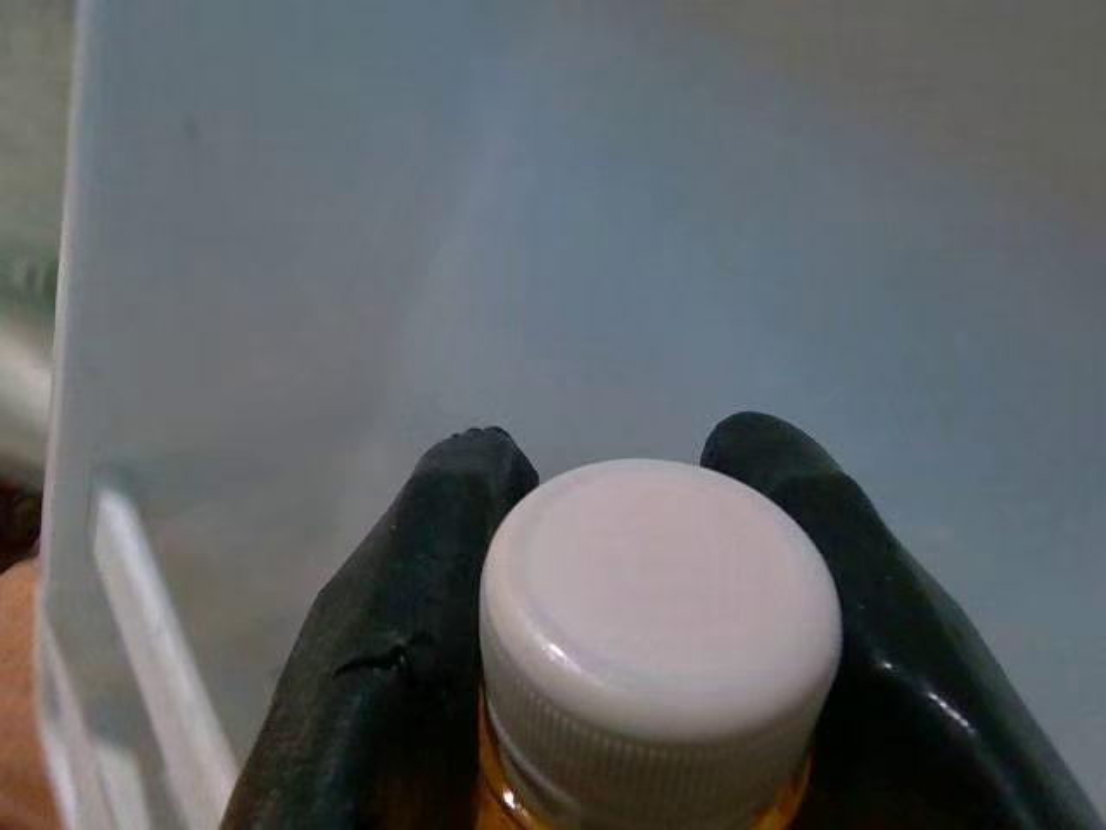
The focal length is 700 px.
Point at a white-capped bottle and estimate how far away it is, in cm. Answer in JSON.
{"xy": [657, 632], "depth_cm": 5.5}
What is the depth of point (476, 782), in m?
0.063
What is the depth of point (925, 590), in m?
0.063
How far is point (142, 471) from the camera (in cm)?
18.8
